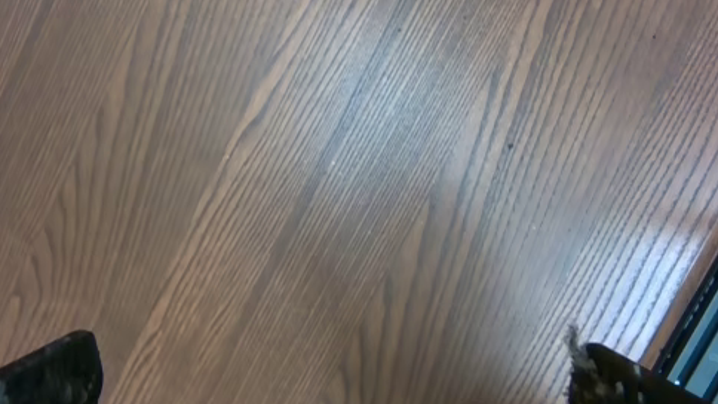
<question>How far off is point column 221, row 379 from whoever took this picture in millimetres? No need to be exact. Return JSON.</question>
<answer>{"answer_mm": 404}</answer>
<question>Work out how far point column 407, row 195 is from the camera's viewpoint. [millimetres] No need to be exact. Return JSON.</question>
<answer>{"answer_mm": 382}</answer>
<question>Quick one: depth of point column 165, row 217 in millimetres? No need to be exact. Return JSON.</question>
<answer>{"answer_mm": 403}</answer>
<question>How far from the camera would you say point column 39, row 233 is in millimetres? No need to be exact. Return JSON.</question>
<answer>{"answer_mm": 416}</answer>
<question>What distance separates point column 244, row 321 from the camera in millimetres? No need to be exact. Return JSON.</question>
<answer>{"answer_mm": 400}</answer>
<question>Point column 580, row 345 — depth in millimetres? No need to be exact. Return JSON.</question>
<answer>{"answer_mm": 373}</answer>
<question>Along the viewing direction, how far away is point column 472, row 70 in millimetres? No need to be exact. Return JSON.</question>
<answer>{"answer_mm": 374}</answer>
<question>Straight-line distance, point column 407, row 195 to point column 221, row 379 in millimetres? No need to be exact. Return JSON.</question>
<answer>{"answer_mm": 218}</answer>
